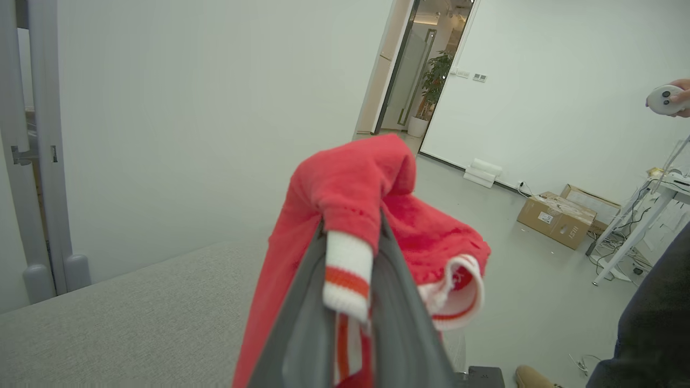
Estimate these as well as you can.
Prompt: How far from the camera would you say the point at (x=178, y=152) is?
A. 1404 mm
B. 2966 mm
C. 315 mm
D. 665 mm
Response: D

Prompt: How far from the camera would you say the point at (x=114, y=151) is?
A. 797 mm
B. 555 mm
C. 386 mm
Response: B

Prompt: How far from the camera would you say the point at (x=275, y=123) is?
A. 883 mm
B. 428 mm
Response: A

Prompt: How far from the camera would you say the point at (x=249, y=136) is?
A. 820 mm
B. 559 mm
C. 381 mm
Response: A

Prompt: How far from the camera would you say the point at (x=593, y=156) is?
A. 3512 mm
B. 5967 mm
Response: A

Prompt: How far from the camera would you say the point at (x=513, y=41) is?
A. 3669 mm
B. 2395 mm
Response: A

